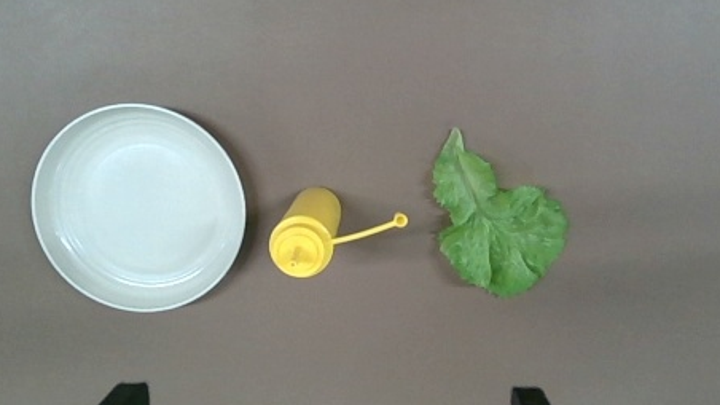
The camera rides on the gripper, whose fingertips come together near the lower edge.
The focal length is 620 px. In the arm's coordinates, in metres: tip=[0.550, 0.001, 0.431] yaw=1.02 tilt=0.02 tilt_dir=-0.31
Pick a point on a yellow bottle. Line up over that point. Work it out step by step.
Yellow bottle: at (303, 239)
Going straight down, the gripper lands at: (359, 180)
Error right in the image ≈ -0.039 m
Error up in the image ≈ -0.023 m
Image right, in the arm's axes = (cos(yaw), sin(yaw)) = (cos(1.02), sin(1.02)) = (0.523, 0.852)
Image up, in the arm's axes = (-sin(yaw), cos(yaw)) = (-0.852, 0.523)
Move = error right × image right + error up × image up = -0.039 × (0.523, 0.852) + (-0.023) × (-0.852, 0.523) = (-0.001, -0.045) m
Target = tip + move = (0.550, 0.001) + (-0.001, -0.045) = (0.549, -0.044) m
Distance to move = √((-0.001)² + (-0.045)²) = 0.045 m
Lined up to begin with (within 0.02 m)? 0.045 ≥ 0.02, so no
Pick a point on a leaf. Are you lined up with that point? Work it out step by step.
Leaf: at (502, 239)
Going straight down, the gripper lands at: (359, 180)
Error right in the image ≈ 0.136 m
Error up in the image ≈ -0.059 m
Image right, in the arm's axes = (cos(yaw), sin(yaw)) = (cos(1.02), sin(1.02)) = (0.523, 0.852)
Image up, in the arm's axes = (-sin(yaw), cos(yaw)) = (-0.852, 0.523)
Move = error right × image right + error up × image up = 0.136 × (0.523, 0.852) + (-0.059) × (-0.852, 0.523) = (0.121, 0.085) m
Target = tip + move = (0.550, 0.001) + (0.121, 0.085) = (0.671, 0.086) m
Distance to move = √(0.121² + 0.085²) = 0.148 m
Lined up (within 0.02 m)? 0.148 ≥ 0.02, so no
